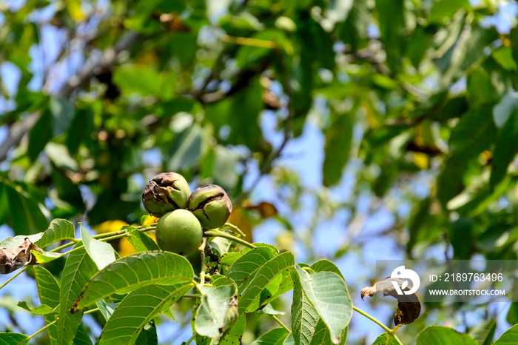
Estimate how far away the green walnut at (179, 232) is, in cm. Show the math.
Edge pixels: (155, 232), (203, 232)
Actual span ≈ 4.3 cm
Apparent span = 203 - 155 = 48 px
Focal length ≈ 1540 px
Depth = focal length × actual span / apparent span = 1540 × 4.3 / 48 = 138.0 cm
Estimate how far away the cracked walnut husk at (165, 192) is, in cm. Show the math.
Edge pixels: (142, 195), (190, 195)
Actual span ≈ 4.5 cm
Apparent span = 190 - 142 = 48 px
Depth = focal length × actual span / apparent span = 1540 × 4.5 / 48 = 144.4 cm
